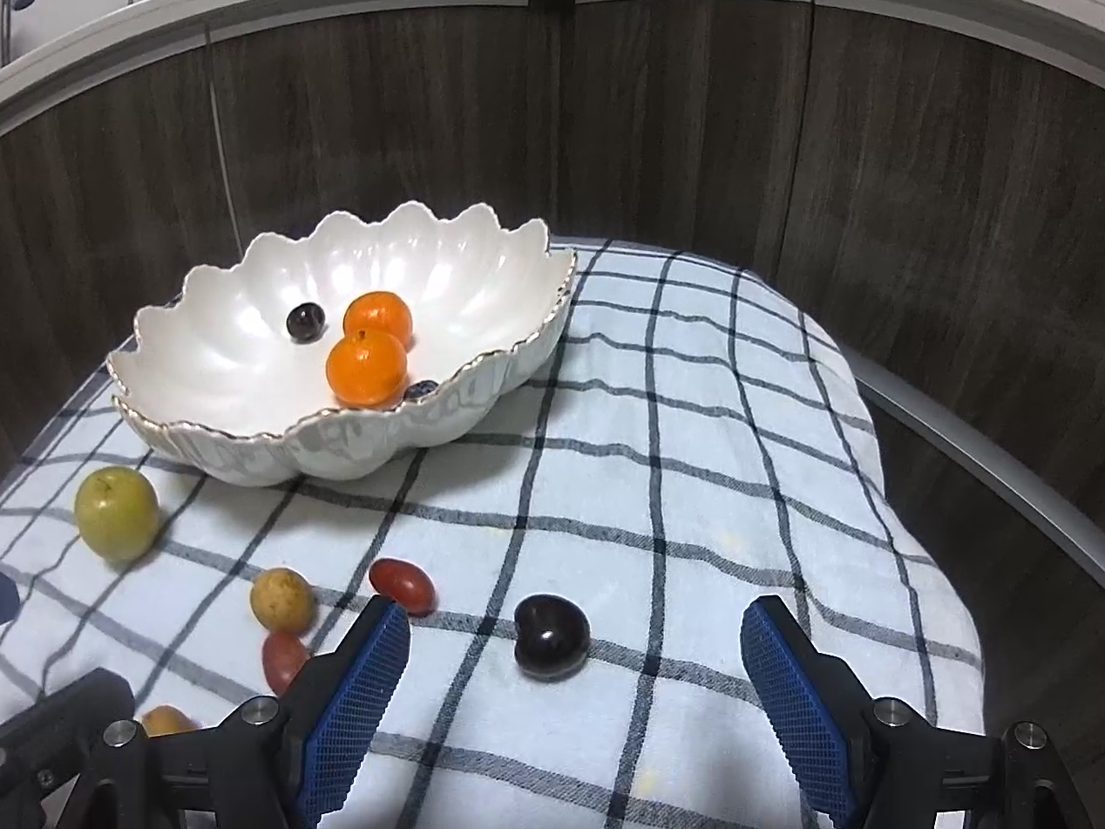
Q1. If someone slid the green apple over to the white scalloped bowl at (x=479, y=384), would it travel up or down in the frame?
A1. Up.

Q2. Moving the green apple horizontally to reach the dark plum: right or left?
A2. Right.

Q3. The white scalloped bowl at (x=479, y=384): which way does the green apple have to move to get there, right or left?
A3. Right.

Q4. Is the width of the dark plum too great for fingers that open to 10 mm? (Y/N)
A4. Y.

